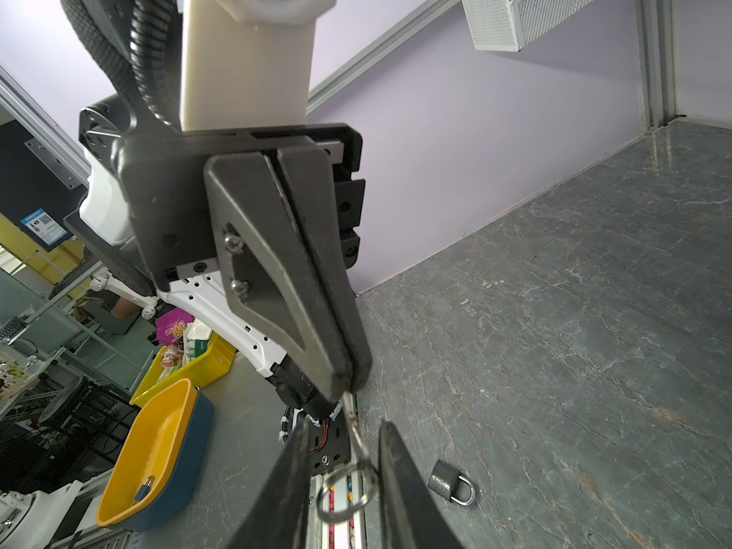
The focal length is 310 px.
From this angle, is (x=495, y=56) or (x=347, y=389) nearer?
(x=347, y=389)

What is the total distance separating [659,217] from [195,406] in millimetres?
879

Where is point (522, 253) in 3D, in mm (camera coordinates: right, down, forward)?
(274, -35, 569)

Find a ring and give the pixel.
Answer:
[345, 492]

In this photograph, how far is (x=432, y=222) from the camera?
717 mm

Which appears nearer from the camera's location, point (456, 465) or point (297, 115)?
point (297, 115)

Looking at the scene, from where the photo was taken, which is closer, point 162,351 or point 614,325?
point 614,325

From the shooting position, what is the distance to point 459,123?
0.62 meters

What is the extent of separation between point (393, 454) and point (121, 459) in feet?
2.65

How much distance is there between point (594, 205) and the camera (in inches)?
22.15

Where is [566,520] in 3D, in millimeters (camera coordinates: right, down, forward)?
(186, 216, 311)

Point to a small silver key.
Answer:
(352, 421)

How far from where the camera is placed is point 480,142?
0.64 metres

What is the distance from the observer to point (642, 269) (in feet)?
1.45

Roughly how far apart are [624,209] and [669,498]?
1.296ft

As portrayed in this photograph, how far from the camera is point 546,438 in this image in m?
0.36

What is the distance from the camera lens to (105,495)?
56.1 cm

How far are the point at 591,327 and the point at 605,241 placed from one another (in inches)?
6.17

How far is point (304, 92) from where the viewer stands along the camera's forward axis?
0.12 m
